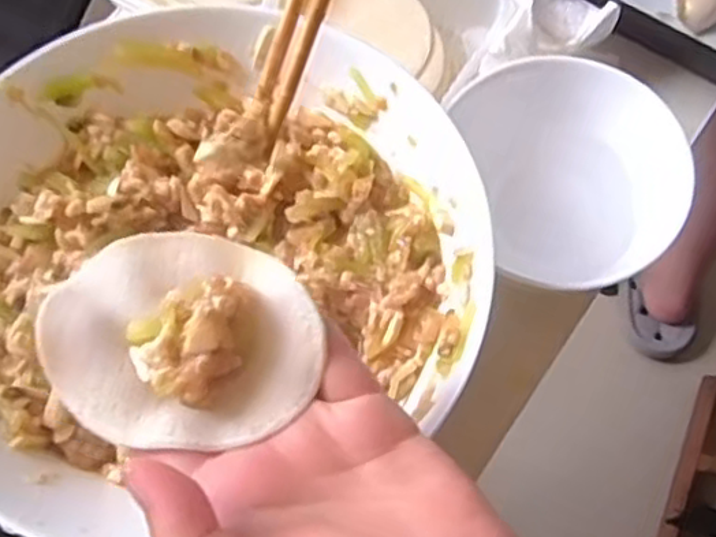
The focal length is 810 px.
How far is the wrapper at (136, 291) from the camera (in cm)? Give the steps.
Edge pixels: (34, 343), (326, 343)
Real size ≈ 8.6 cm
Size in pixels = 326 - 34 = 292 px
Depth = focal length · real size / size in pixels = 810 · 8.6 / 292 = 23.9 cm
